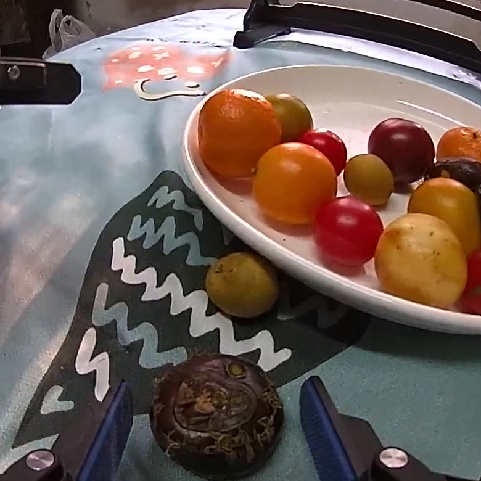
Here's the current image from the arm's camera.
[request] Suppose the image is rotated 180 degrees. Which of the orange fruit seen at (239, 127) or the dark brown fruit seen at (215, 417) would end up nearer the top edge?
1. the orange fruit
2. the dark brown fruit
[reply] 2
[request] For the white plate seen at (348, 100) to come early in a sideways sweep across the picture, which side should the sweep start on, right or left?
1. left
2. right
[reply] 2
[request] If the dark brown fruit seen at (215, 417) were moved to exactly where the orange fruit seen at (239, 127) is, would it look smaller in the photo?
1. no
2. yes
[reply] 2
